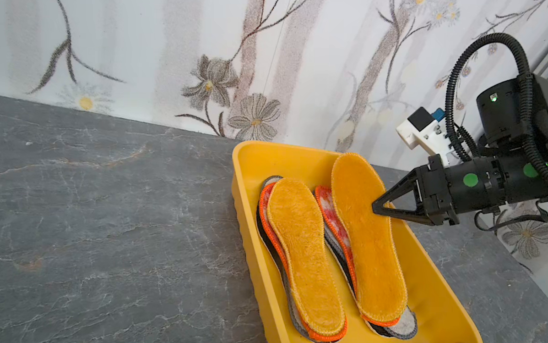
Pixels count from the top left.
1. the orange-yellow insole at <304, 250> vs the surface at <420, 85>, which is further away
The surface at <420, 85>.
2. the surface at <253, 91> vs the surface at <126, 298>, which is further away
The surface at <253, 91>.
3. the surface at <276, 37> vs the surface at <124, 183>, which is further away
The surface at <276, 37>.
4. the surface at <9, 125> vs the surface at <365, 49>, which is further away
The surface at <365, 49>.
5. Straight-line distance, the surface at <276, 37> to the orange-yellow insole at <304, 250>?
35.0 cm.
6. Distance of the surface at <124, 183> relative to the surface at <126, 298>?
15.8 cm.
